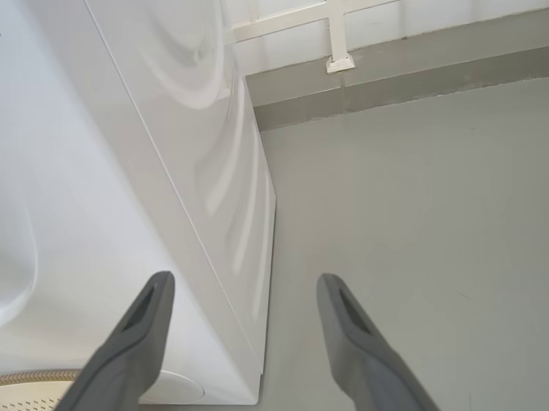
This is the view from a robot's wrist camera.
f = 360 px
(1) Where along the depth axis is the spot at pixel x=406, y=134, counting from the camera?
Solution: roughly 80.2 centimetres
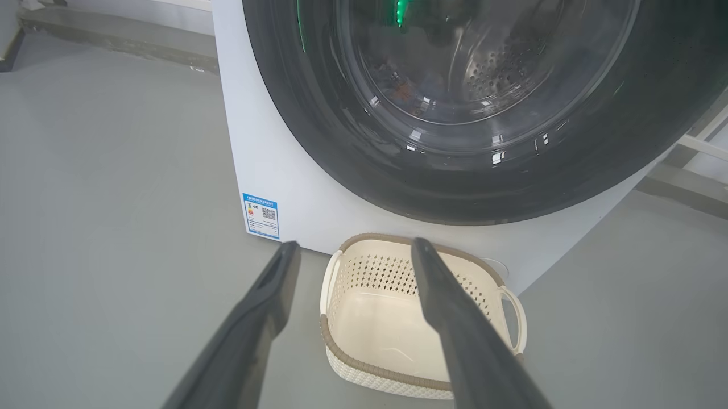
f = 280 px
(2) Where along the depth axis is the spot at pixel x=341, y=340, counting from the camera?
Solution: roughly 48.2 centimetres
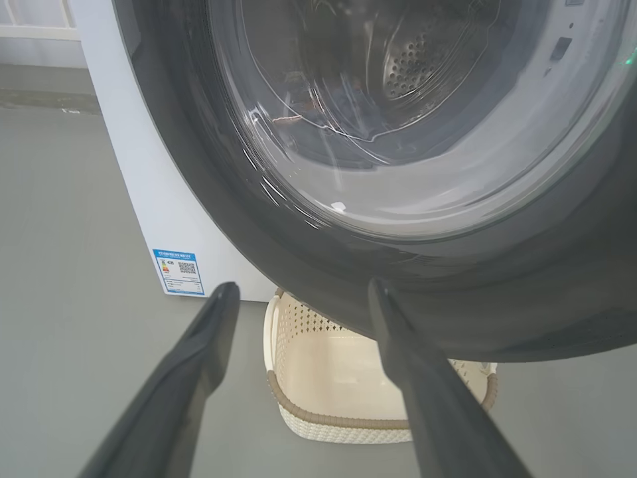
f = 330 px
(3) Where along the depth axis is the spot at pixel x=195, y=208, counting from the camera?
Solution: roughly 44.4 centimetres
